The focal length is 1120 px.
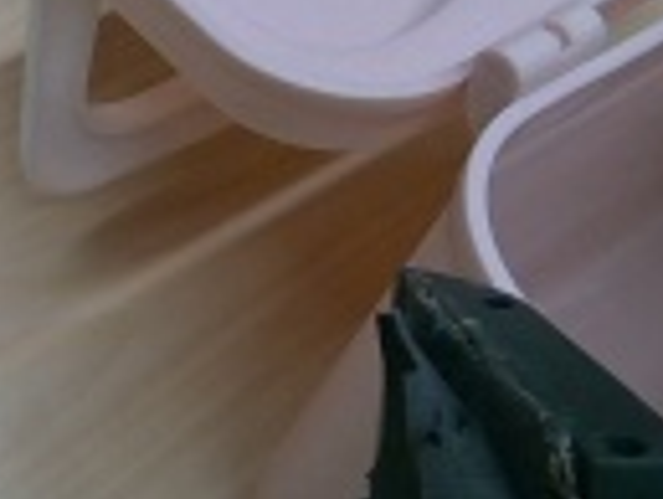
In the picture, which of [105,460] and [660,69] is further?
[105,460]

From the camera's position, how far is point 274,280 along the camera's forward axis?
0.295m

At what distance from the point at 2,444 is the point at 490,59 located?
0.141 metres

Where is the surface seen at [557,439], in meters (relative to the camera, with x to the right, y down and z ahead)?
(0.016, 0.014, 0.086)

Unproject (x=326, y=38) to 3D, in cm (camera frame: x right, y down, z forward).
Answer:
(-0.2, -3.7, 20.5)

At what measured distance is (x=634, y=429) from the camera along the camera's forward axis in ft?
0.284

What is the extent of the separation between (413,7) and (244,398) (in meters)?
0.106

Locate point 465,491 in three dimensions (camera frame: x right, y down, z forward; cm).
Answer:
(1.0, 1.9, 9.1)

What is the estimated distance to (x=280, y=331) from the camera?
0.943 ft

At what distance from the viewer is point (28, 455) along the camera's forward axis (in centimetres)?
24.6

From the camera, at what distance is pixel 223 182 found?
30.6cm

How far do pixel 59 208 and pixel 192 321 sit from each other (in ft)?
0.151

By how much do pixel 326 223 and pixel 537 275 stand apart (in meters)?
0.056

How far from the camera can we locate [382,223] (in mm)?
317

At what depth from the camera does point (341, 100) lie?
172 mm

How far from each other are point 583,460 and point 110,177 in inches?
8.34

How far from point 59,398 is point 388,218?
108mm

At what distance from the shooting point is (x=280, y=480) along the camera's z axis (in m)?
0.232

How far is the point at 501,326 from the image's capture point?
103 millimetres
